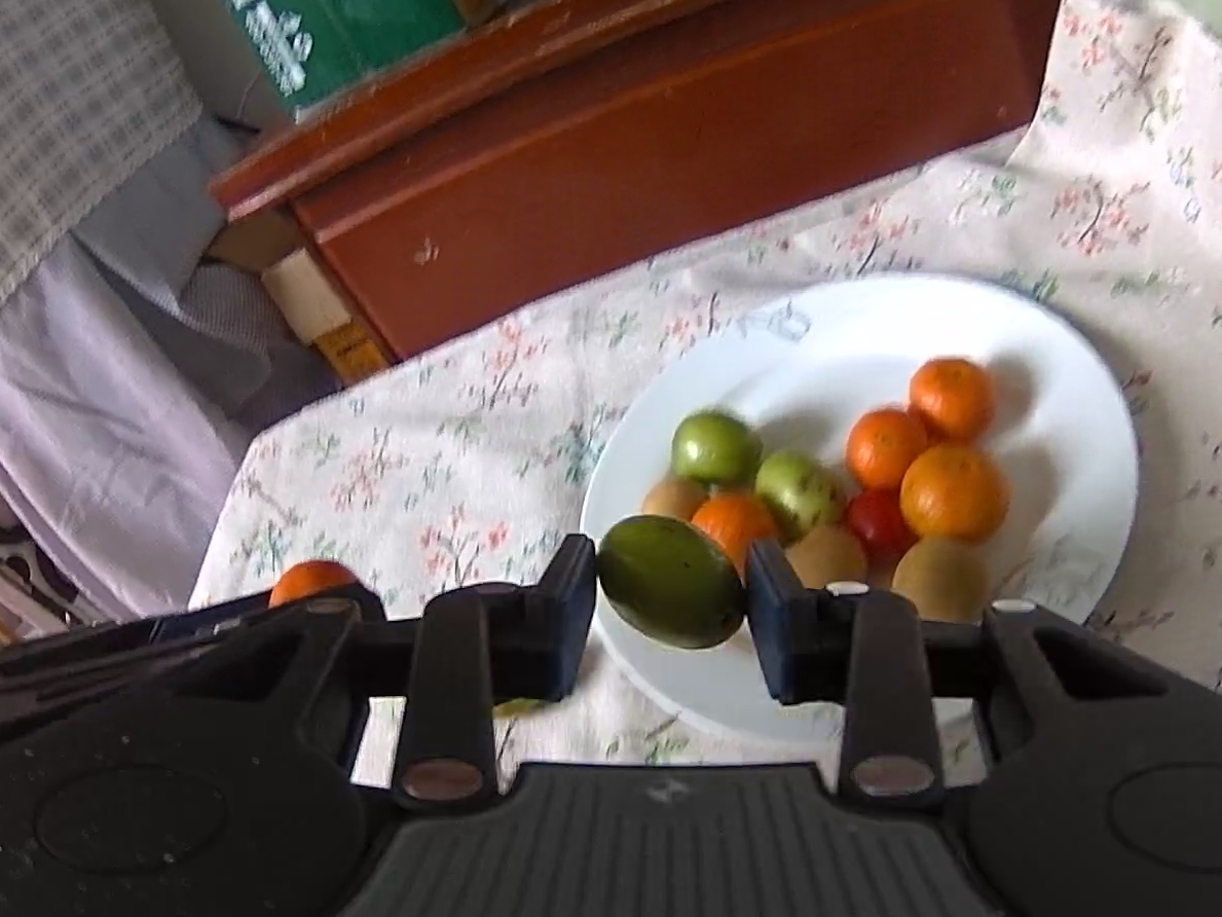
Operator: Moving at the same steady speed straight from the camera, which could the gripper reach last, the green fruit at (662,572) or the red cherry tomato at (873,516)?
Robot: the red cherry tomato
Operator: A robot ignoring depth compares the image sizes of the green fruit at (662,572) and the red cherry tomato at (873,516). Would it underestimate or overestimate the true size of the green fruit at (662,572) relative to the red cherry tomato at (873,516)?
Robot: overestimate
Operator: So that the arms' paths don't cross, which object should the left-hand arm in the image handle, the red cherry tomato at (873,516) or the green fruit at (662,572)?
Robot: the green fruit
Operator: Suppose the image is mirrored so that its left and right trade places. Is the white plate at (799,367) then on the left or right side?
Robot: left
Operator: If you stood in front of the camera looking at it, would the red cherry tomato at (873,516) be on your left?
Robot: yes
